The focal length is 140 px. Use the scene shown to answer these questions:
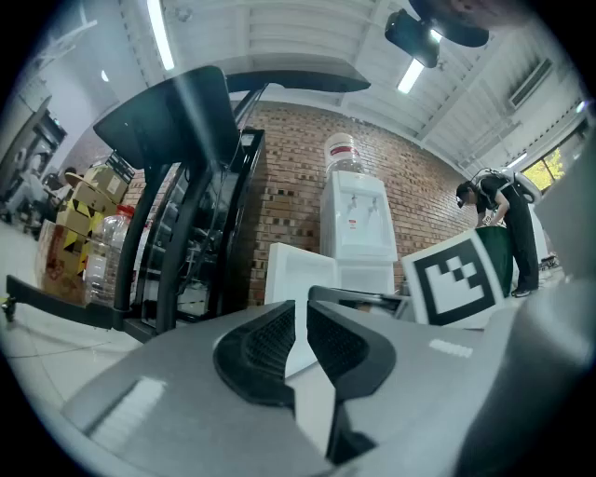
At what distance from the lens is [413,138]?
1783 millimetres

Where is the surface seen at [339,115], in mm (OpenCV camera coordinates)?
(537, -1649, 1516)

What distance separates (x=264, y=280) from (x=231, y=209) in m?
0.50

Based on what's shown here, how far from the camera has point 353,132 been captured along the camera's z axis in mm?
1415

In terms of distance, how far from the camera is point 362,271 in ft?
1.69

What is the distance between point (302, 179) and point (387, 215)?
71.0cm

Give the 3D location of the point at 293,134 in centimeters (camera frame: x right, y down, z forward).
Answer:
(-6.0, -102.4, 122.9)

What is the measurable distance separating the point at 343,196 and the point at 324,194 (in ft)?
0.58

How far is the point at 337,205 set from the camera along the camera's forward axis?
0.59m

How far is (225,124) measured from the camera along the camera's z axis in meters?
0.23

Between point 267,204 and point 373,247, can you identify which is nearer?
point 373,247

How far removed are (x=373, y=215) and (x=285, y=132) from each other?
1223 mm

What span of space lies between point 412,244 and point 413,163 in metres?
1.26

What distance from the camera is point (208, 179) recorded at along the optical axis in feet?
1.13

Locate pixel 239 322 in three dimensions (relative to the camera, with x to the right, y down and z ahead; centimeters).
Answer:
(-3.5, 5.0, 7.0)

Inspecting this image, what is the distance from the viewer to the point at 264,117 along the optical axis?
1267mm

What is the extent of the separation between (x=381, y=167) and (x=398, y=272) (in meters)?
1.08

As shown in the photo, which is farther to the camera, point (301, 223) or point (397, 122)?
point (397, 122)

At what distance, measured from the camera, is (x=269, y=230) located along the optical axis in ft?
2.97

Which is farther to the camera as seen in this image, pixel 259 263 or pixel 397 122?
pixel 397 122

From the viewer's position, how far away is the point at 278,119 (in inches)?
50.58

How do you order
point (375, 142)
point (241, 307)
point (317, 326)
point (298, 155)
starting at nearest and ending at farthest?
point (317, 326) < point (241, 307) < point (298, 155) < point (375, 142)

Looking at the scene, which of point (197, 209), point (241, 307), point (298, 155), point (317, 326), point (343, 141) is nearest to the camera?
point (317, 326)
